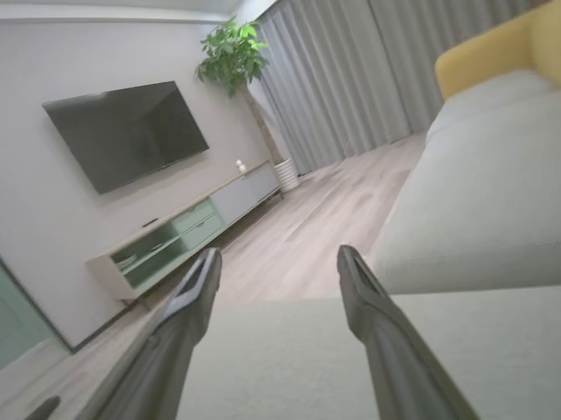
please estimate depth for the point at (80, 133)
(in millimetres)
2140mm
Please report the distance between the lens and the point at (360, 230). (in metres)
1.65m
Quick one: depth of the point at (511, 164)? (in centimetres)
68cm
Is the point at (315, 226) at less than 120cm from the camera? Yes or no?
No
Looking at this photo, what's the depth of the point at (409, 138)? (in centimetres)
339cm
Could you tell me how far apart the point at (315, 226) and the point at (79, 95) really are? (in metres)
2.09m
